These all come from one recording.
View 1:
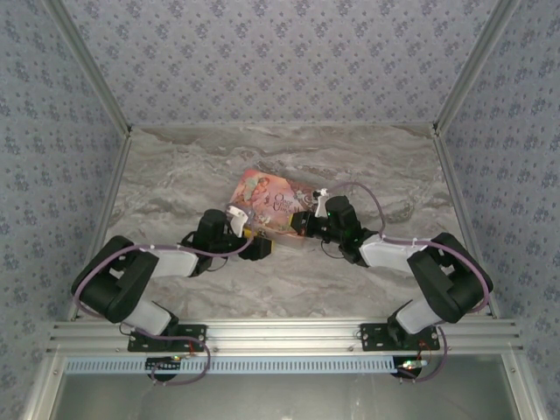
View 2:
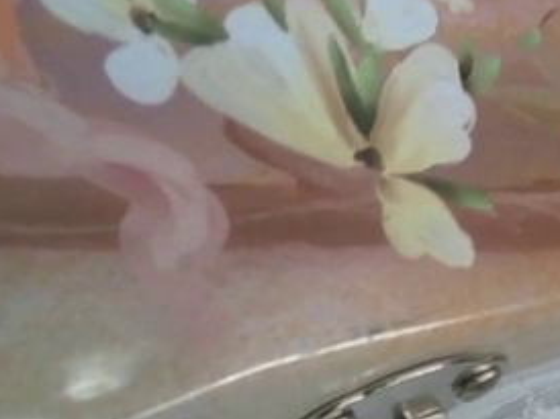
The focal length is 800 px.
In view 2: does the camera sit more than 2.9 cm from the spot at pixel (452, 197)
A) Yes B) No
A) Yes
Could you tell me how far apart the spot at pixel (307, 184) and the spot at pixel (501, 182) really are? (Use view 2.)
2.0 cm
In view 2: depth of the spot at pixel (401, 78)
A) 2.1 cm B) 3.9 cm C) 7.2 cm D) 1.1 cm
C) 7.2 cm
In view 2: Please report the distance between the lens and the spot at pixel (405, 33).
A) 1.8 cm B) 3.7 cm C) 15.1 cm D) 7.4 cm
D) 7.4 cm
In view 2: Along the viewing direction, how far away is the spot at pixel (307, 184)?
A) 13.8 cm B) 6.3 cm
B) 6.3 cm
